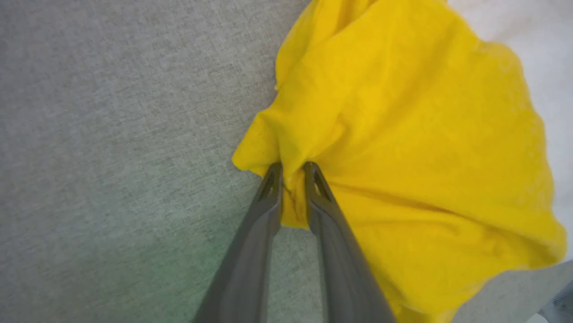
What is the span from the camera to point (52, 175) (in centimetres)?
8.4

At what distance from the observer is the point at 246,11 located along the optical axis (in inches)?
3.90

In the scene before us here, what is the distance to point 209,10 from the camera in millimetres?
95

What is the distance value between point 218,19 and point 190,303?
12.4 centimetres

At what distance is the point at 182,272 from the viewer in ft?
0.297

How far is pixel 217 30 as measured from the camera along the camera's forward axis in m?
0.097

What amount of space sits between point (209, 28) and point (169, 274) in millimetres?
107

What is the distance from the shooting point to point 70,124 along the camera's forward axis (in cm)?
8.5

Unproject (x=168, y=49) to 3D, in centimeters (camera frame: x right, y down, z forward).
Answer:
(-5.1, -4.4, 9.3)

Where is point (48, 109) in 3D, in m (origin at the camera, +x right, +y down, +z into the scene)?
(-0.095, -0.017, 0.083)

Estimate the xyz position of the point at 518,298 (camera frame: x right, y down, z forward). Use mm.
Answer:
(162, 102, 140)

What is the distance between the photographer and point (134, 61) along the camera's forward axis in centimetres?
9.1

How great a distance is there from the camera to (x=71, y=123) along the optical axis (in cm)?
8.5

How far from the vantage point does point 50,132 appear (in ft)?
0.273
